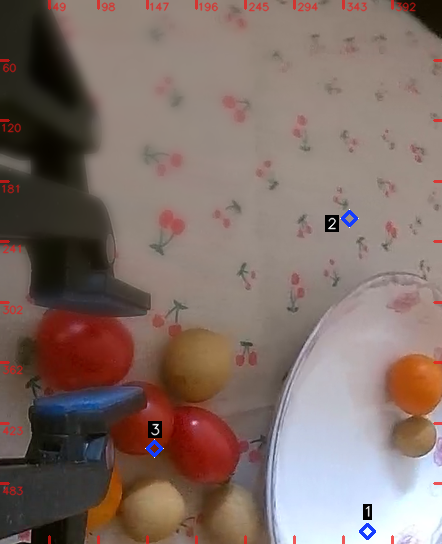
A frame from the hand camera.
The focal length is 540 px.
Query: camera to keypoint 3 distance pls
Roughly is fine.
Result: Approximately 20 centimetres
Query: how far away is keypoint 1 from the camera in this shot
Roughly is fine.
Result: Approximately 29 centimetres
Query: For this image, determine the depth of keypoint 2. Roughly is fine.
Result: Approximately 30 centimetres
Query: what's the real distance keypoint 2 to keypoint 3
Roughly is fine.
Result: Approximately 17 centimetres
